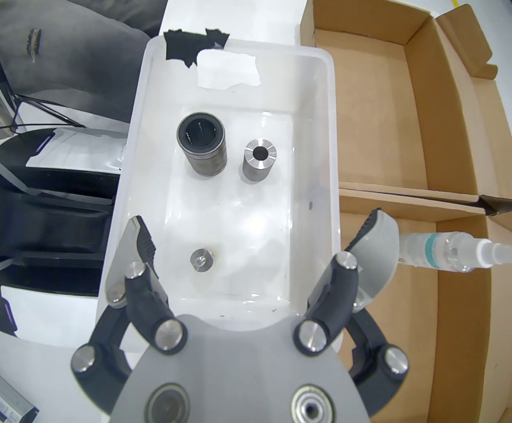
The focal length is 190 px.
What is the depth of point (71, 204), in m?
0.52
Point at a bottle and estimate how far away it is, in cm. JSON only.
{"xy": [452, 251], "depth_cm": 16.9}
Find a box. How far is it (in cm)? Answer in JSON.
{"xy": [425, 144], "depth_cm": 29.0}
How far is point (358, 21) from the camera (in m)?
0.30
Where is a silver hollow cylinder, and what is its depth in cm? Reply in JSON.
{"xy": [201, 135], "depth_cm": 23.5}
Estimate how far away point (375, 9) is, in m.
0.28
